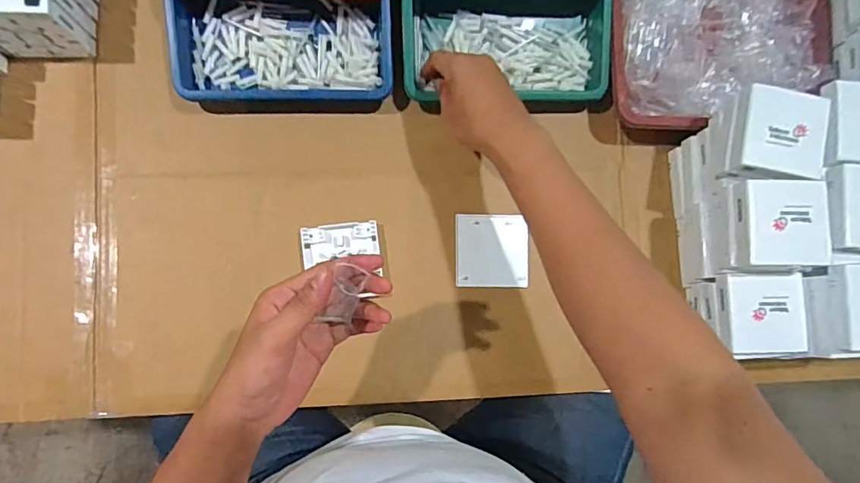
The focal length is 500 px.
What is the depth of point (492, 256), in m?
0.587
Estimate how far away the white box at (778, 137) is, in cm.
50.4
